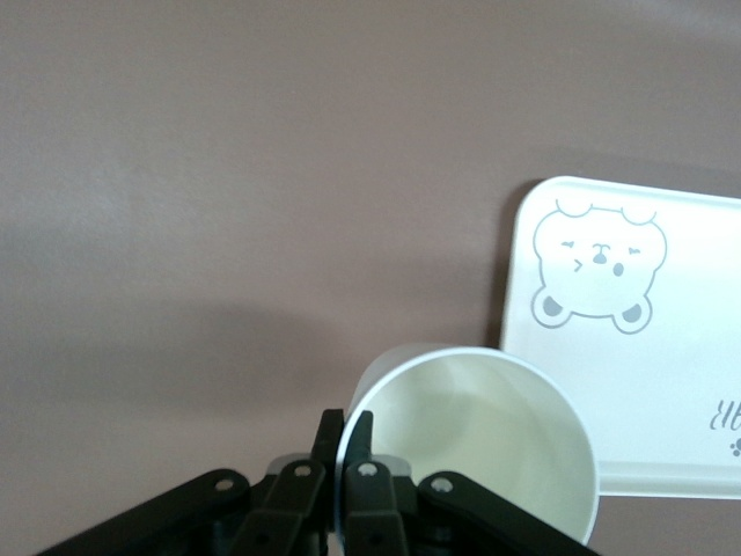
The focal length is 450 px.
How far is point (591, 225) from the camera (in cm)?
31.2
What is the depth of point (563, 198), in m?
0.307
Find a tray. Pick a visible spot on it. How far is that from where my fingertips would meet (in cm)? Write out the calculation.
Where the fingertips would meet: pixel (346, 452), depth ≈ 16.4 cm
Tray: pixel (623, 304), depth ≈ 32.0 cm
Forward = object depth − fingertip depth = 32.0 − 16.4 = 15.6 cm
Right of the fingertips ≈ 18.9 cm
Down from the fingertips ≈ -4.7 cm
Total distance = √(forward² + right² + down²) = √(15.6² + 18.9² + (-4.7)²) = 25.0 cm
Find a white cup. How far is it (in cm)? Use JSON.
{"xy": [475, 411], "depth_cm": 19.9}
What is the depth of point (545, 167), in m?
0.308
